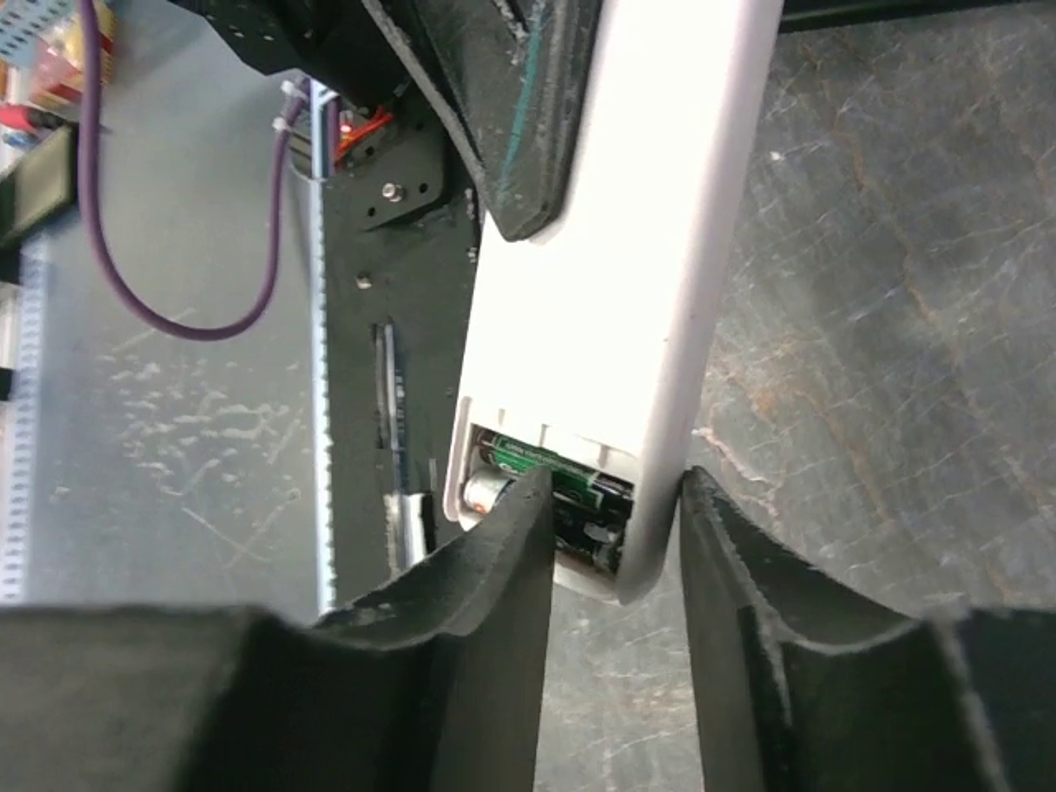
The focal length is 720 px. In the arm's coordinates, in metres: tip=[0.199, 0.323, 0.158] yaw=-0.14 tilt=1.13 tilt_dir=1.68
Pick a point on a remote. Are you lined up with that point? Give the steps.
Remote: at (637, 249)
Going straight down, the gripper lands at: (617, 478)
Error right in the picture ~ 0.016 m
Error up in the picture ~ 0.040 m
Picture right, in the arm's axes = (cos(yaw), sin(yaw)) = (cos(-0.14), sin(-0.14)) = (0.990, -0.140)
Picture up, in the arm's axes = (-sin(yaw), cos(yaw)) = (0.140, 0.990)
Move = error right * picture right + error up * picture up = 0.016 * (0.990, -0.140) + 0.040 * (0.140, 0.990) = (0.021, 0.037) m
Target = tip + move = (0.199, 0.323) + (0.021, 0.037) = (0.220, 0.360) m
Distance to move = sqrt(0.021**2 + 0.037**2) = 0.043 m
Lined up (within 0.02 m)? 0.043 >= 0.02, so no
